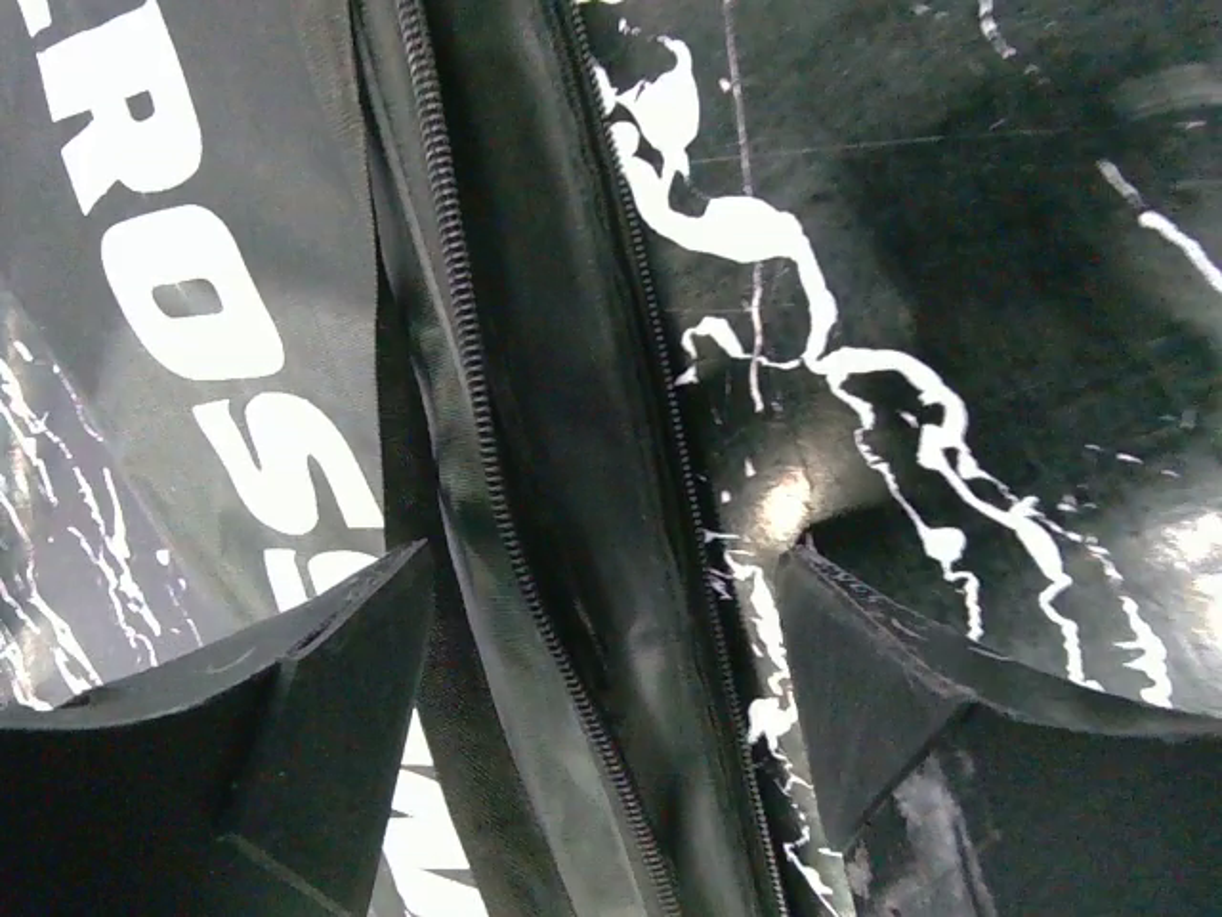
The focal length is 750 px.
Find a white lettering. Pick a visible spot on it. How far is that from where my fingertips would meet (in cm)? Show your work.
Where the fingertips would meet: pixel (604, 562), depth ≈ 14.9 cm
White lettering: pixel (184, 243), depth ≈ 17.2 cm
Ahead = object depth - fingertip depth = 17.2 - 14.9 = 2.3 cm
Right of the fingertips ≈ -9.9 cm
Down from the fingertips ≈ -7.1 cm
Straight-line distance = √(ahead² + right² + down²) = √(2.3² + (-9.9)² + (-7.1)²) = 12.4 cm
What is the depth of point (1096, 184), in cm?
11.5
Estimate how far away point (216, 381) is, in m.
0.185
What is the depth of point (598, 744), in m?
0.169
